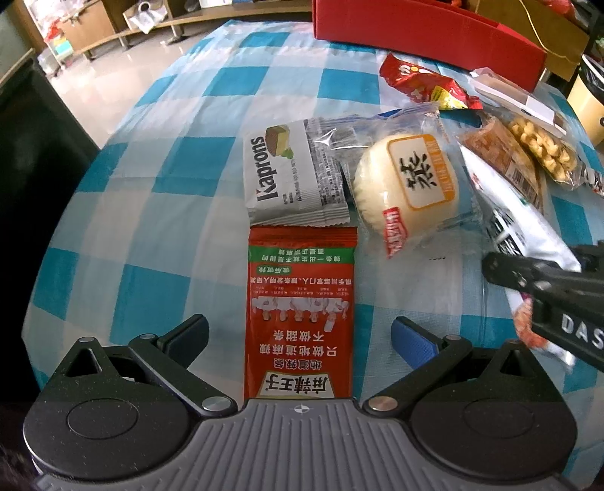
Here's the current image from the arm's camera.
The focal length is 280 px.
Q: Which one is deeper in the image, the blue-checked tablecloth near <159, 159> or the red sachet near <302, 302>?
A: the blue-checked tablecloth
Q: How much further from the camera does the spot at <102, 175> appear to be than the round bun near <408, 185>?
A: 81 mm
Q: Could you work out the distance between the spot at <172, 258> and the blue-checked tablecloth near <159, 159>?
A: 92 mm
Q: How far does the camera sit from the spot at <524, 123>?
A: 165 mm
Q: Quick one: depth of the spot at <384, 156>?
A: 124 mm
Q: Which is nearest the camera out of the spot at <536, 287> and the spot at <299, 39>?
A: the spot at <536, 287>
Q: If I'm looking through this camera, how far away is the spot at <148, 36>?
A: 940 mm
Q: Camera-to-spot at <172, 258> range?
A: 169 mm
